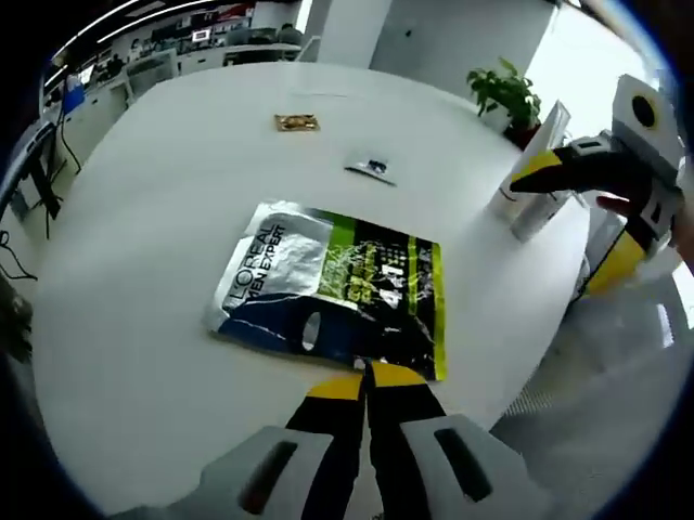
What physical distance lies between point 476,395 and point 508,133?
114.2 centimetres

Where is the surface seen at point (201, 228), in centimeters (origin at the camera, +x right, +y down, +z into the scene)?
(-12.1, -2.5, 15.5)

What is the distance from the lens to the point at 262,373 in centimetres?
11.2

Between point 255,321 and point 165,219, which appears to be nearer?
point 255,321

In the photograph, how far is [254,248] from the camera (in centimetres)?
15.6

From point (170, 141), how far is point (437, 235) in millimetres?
367

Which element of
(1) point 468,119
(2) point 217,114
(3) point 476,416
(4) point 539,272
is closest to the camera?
(3) point 476,416

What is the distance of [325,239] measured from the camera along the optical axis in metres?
0.174

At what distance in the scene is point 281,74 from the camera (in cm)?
50.1

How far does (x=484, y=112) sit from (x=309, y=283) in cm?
107.0

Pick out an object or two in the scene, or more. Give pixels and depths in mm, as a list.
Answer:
- white round table [163, 218]: 150 mm
- small gold sachet [295, 121]: 287 mm
- green plant [504, 92]: 575 mm

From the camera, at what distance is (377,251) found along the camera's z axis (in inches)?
6.98

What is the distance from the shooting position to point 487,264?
20.7 centimetres

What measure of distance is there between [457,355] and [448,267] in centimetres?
7.9

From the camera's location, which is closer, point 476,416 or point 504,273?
point 476,416

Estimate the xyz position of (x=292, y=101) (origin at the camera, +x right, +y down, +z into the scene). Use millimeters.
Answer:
(-112, -297, 347)

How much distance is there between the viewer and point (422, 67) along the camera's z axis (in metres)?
2.109

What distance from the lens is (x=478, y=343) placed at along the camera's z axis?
0.505ft
